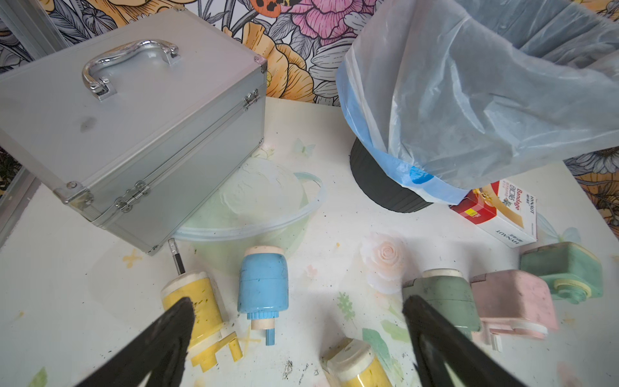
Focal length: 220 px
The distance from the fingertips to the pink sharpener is 363 mm.
